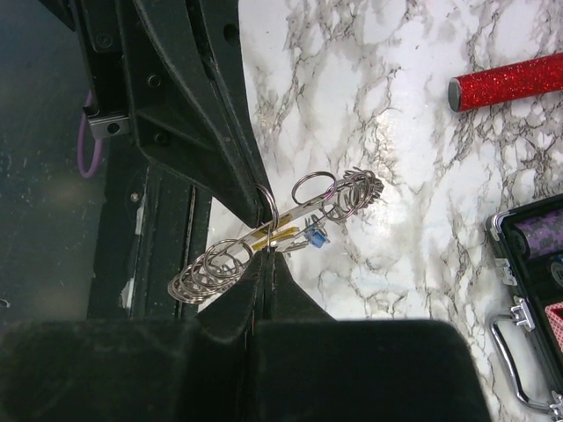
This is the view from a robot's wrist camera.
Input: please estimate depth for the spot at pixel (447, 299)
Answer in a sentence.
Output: From the lens, the spot at pixel (447, 299) is about 15.2 in away.
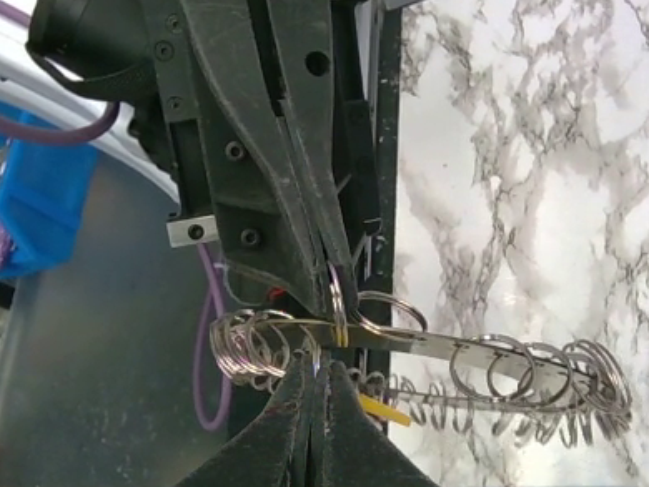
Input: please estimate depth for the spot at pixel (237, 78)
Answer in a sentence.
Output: From the lens, the spot at pixel (237, 78) is about 7.9 in away.
